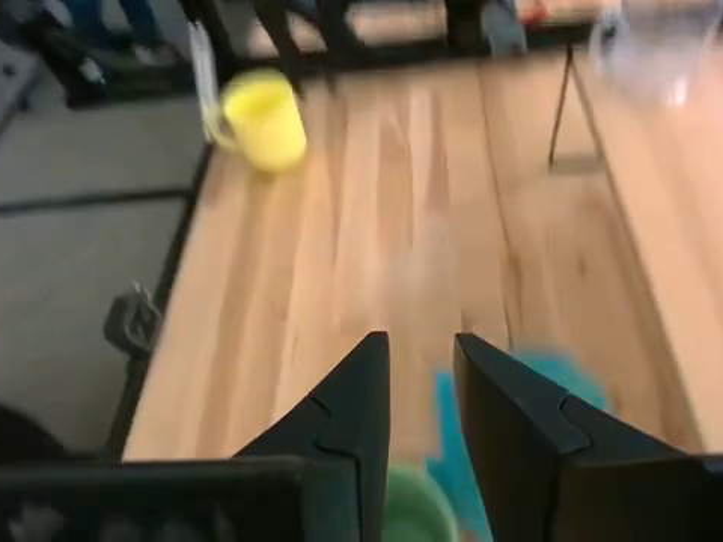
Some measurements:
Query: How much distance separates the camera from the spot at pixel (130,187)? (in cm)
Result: About 182.4 centimeters from the camera.
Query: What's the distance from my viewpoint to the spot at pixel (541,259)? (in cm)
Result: That's 50.3 centimeters.
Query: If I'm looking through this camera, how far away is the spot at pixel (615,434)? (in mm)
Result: Roughly 63 millimeters.
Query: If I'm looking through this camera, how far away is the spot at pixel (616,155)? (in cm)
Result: Around 37.4 centimeters.
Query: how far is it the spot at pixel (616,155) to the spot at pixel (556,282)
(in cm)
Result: They're about 15.1 centimeters apart.
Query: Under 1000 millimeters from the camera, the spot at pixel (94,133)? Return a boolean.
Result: False
